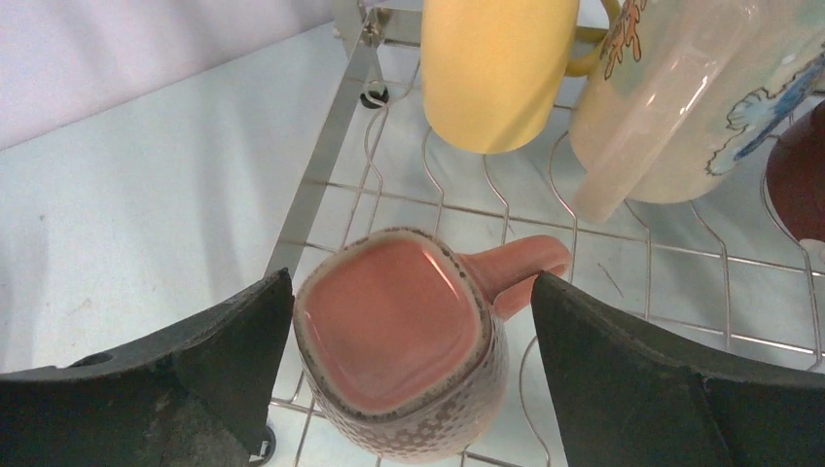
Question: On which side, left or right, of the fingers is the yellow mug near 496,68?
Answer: The answer is right.

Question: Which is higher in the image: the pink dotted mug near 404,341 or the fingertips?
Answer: In the image, the fingertips appear higher than the pink dotted mug near 404,341.

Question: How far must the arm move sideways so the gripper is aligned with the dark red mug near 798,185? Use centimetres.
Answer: About 19.5 cm to the right.

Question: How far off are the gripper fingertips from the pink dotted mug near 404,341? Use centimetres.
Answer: Close to 2.8 cm.

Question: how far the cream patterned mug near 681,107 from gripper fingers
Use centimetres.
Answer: The cream patterned mug near 681,107 is 11.7 cm away.

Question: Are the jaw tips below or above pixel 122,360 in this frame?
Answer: In the frame, the jaw tips are above pixel 122,360.

